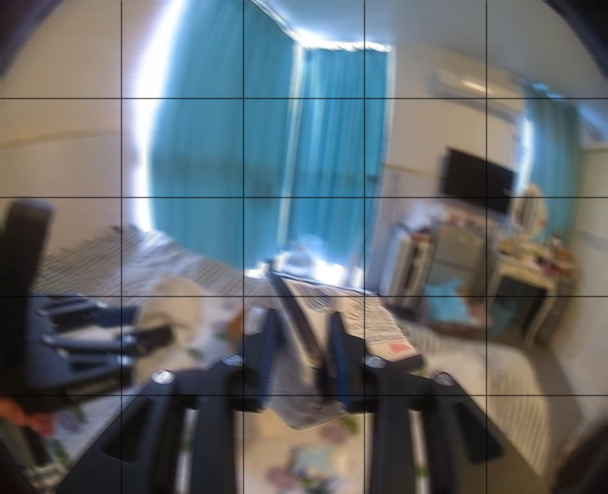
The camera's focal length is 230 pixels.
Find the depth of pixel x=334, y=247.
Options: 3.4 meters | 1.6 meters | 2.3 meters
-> 2.3 meters
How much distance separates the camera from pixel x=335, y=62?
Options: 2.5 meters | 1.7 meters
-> 1.7 meters
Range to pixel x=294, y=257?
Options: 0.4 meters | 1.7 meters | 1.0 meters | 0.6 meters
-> 1.7 meters
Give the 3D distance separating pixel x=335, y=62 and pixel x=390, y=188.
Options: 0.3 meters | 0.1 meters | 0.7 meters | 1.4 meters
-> 1.4 meters
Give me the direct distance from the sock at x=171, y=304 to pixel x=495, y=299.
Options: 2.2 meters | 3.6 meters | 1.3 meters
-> 2.2 meters
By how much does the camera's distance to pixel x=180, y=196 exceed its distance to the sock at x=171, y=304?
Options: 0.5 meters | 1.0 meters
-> 1.0 meters
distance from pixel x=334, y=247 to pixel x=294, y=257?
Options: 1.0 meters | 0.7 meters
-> 0.7 meters
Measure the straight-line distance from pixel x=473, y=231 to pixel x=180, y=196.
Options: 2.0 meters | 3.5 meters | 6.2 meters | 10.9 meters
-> 2.0 meters
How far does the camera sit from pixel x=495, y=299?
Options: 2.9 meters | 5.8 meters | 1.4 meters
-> 1.4 meters
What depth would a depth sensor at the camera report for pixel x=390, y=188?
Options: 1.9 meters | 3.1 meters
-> 1.9 meters
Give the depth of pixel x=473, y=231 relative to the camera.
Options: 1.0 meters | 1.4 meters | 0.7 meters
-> 1.4 meters
